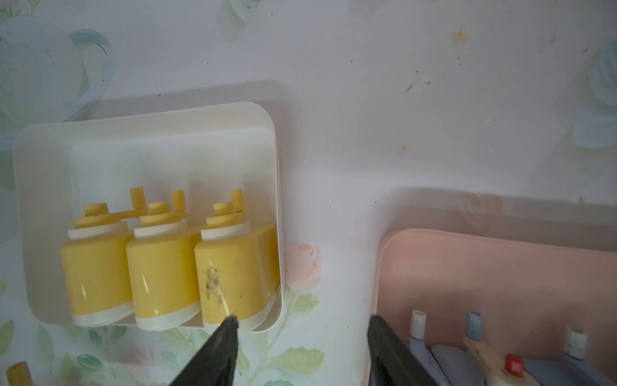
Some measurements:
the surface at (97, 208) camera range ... 0.175 m
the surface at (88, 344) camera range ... 0.265 m
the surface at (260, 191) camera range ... 0.225 m
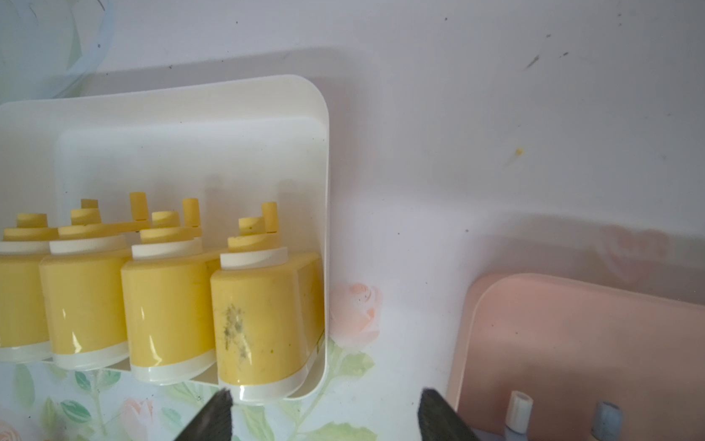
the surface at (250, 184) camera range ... 0.214 m
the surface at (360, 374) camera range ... 0.209 m
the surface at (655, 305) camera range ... 0.185 m
